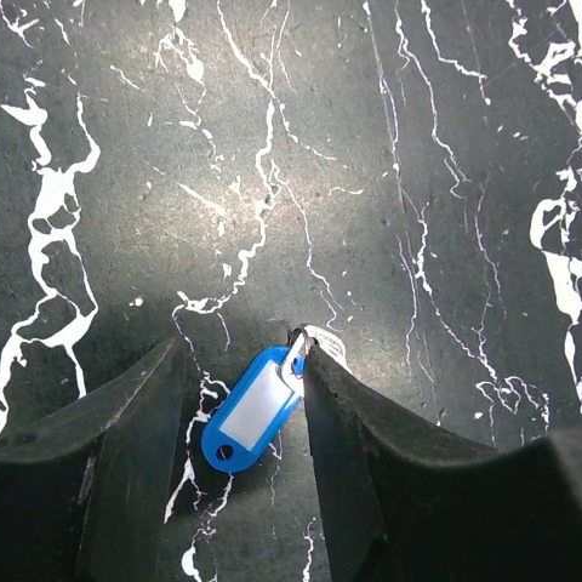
The length of the blue tag at <260, 405> is what? Use centimetres. Number only. 3.8
Would you mind estimating how wide the blue tag at <260, 405> is? Use centimetres. Number only. 2.1
